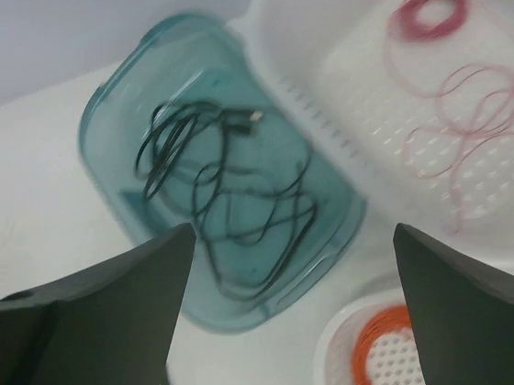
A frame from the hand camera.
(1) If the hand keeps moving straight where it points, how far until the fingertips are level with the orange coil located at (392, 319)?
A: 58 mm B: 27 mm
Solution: A: 58 mm
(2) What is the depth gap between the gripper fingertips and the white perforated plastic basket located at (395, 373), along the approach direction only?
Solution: 10 mm
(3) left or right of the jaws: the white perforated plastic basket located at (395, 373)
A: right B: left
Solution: A: right
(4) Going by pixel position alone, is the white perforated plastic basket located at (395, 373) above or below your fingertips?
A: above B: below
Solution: B: below
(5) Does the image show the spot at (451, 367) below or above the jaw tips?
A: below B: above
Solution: A: below
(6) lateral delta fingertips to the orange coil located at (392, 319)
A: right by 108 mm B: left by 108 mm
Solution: A: right by 108 mm
